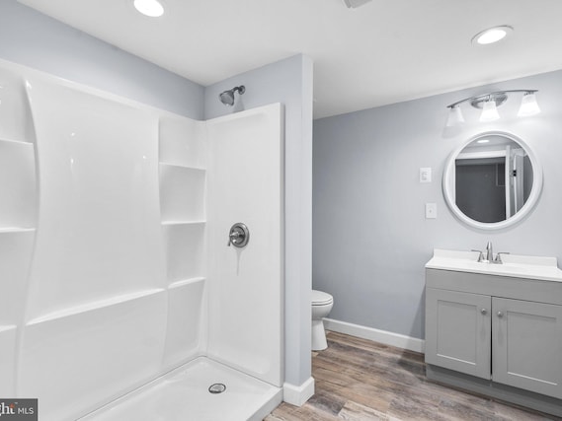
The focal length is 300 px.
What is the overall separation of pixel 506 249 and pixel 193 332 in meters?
2.53

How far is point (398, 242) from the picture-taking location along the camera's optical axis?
2.80 m

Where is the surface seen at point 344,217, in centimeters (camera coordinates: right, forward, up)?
(67, 313, -7)

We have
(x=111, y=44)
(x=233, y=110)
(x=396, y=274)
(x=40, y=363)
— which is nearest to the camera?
(x=40, y=363)

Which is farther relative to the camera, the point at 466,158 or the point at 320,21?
the point at 466,158

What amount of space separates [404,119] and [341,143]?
657 millimetres

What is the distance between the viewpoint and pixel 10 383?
4.63 ft

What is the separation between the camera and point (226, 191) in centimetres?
226

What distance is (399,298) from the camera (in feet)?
9.11

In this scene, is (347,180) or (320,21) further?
(347,180)

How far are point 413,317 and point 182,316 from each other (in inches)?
79.6

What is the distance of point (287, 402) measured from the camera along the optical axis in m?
1.94

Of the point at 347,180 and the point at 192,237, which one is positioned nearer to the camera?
the point at 192,237

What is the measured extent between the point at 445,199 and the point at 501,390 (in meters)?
1.43

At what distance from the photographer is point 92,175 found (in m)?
1.73

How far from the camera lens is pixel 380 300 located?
2881mm

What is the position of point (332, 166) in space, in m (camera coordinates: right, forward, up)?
(0.56, 3.21, 0.48)

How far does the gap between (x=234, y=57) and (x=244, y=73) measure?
21 centimetres

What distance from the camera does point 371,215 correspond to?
2.96 meters

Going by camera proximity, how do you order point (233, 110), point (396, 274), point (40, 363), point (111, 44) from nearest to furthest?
point (40, 363) < point (111, 44) < point (233, 110) < point (396, 274)

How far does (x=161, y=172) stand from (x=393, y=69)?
1.84 metres

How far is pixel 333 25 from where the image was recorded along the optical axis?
5.47 ft

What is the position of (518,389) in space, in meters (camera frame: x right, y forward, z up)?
(1.54, 1.90, -1.17)
